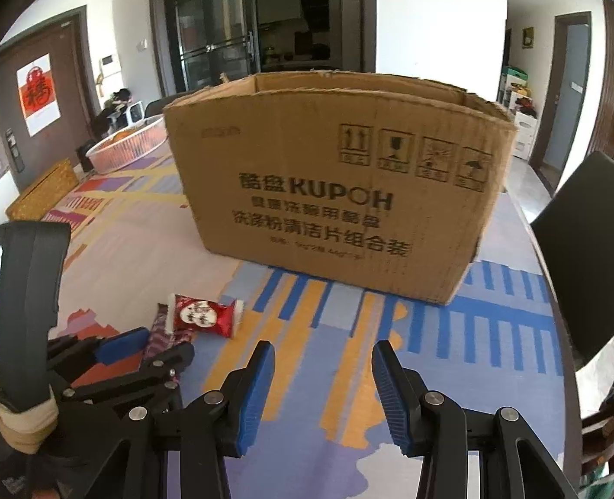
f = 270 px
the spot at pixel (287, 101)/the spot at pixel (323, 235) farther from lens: spot at pixel (323, 235)
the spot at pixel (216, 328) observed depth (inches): 7.2
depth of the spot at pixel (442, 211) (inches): 5.5
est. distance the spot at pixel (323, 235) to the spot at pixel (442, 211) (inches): 3.3
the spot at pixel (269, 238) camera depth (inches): 8.3
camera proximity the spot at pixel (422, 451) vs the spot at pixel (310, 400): spot at pixel (422, 451)
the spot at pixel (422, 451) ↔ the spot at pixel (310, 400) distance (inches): 4.3
